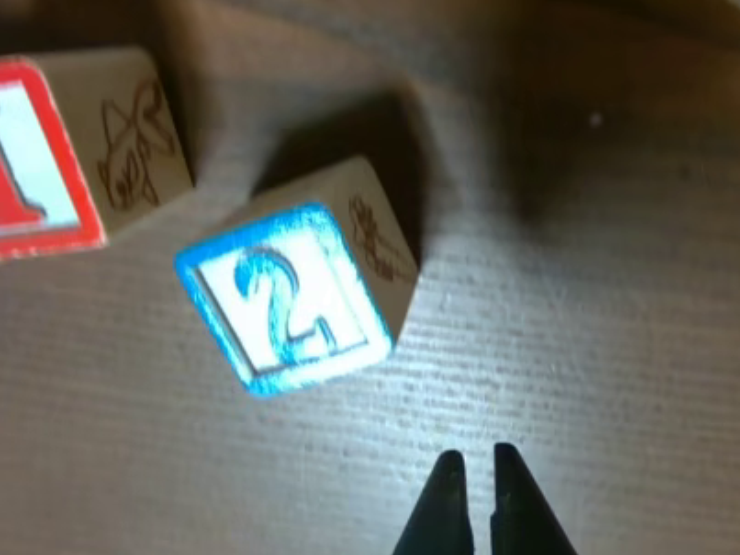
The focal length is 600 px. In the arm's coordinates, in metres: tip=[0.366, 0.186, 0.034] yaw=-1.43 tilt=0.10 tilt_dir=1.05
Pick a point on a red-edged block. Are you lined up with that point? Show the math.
Red-edged block: pixel (35, 155)
Going straight down, the gripper lands at: (476, 364)
Error right in the image ≈ -0.067 m
Error up in the image ≈ 0.052 m
Image right, in the arm's axes = (cos(yaw), sin(yaw)) = (cos(-1.43), sin(-1.43)) = (0.140, -0.990)
Image up, in the arm's axes = (-sin(yaw), cos(yaw)) = (0.990, 0.140)
Move = error right × image right + error up × image up = -0.067 × (0.140, -0.990) + 0.052 × (0.990, 0.140) = (0.042, 0.074) m
Target = tip + move = (0.366, 0.186) + (0.042, 0.074) = (0.408, 0.260) m
Distance to move = √(0.042² + 0.074²) = 0.085 m
Lined up (within 0.02 m)? 0.085 ≥ 0.02, so no
